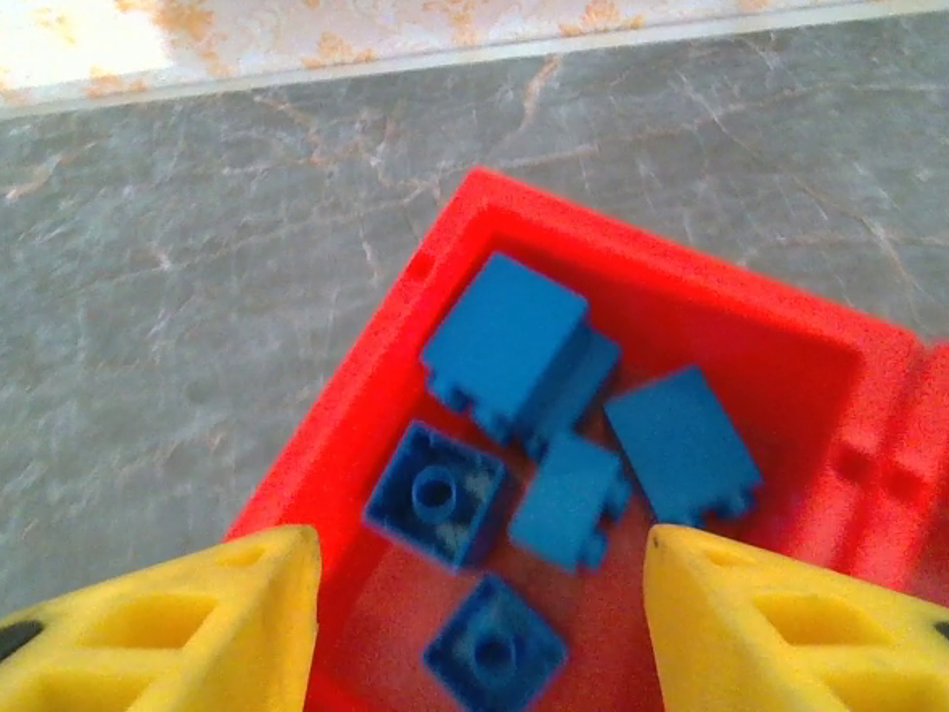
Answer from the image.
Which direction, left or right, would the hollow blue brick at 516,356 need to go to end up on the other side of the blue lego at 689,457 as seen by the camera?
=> Right.
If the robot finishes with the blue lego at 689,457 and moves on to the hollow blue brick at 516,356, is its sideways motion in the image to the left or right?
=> Left.
